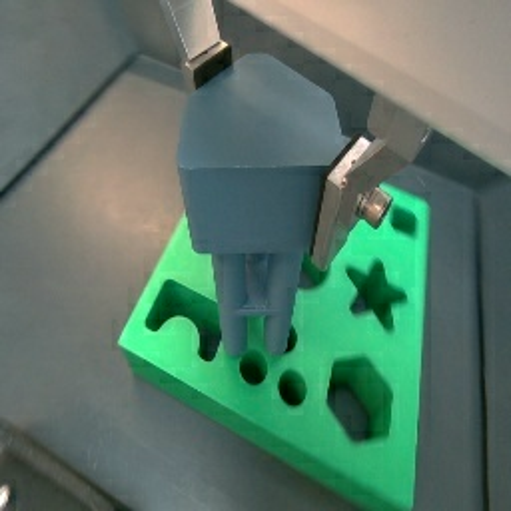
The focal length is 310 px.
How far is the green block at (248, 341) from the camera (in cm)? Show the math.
Actual span ≈ 24.2 cm
Edges: (122, 334), (419, 351)
Span in pixels = sqrt((419 - 122)^2 + (351 - 334)^2) = 297 px
Distance = focal length * actual span / span in pixels = 310 * 24.2 / 297 = 25.3 cm
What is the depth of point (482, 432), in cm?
28.0
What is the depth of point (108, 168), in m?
0.393
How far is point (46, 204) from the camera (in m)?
0.361
